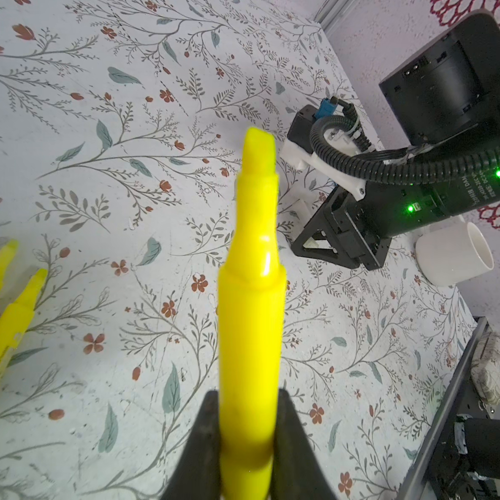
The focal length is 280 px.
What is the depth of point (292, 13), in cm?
55.3
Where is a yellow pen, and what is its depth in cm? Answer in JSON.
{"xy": [251, 301], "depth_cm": 5.7}
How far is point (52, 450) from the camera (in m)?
0.159
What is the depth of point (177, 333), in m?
0.220
